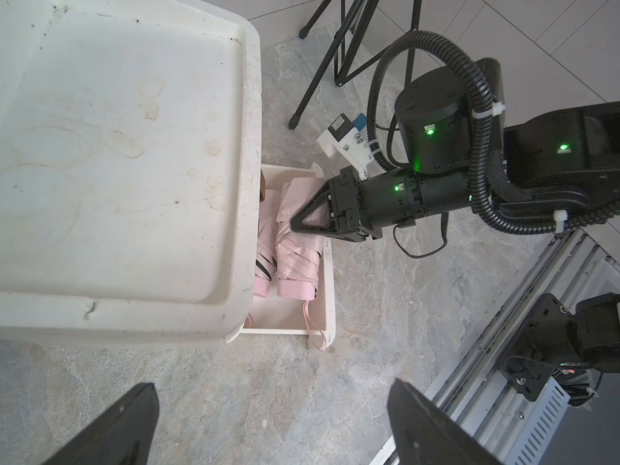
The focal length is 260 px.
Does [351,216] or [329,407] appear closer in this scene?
[351,216]

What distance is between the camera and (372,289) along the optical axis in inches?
18.38

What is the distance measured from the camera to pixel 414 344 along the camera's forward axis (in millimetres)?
454

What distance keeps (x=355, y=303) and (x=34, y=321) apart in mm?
405

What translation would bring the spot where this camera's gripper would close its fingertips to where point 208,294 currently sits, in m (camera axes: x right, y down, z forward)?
(-0.052, -0.017, 0.064)

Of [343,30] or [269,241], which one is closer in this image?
[269,241]

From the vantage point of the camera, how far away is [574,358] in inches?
18.29

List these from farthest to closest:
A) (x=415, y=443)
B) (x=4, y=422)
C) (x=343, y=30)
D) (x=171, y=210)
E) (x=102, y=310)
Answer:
(x=343, y=30), (x=4, y=422), (x=171, y=210), (x=102, y=310), (x=415, y=443)

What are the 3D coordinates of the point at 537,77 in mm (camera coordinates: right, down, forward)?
(473, -305, 636)

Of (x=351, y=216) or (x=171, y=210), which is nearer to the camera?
(x=171, y=210)

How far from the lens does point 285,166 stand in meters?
0.504

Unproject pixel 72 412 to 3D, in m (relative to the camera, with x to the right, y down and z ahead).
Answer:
(-0.291, 0.207, 0.273)

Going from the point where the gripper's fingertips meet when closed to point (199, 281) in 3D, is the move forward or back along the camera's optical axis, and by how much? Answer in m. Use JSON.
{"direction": "forward", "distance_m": 0.066}

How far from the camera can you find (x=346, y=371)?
0.401m

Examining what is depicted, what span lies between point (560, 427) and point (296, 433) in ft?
1.435

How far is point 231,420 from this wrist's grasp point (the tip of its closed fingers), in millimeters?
311

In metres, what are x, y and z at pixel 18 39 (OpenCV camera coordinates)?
(-0.219, -0.137, 0.172)

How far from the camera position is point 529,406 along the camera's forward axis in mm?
463

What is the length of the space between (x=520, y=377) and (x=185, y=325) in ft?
1.831

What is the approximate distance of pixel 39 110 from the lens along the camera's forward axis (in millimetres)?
166

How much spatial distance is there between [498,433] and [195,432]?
45.4 cm

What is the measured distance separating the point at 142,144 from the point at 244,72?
109mm

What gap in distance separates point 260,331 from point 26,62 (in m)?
0.324

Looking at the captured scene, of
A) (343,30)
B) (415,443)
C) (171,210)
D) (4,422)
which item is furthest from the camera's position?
(343,30)

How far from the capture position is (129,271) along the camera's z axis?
146mm

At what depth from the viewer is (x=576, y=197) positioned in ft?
0.706

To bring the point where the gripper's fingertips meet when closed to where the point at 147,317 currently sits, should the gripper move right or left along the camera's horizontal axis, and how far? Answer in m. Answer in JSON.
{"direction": "left", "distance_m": 0.074}
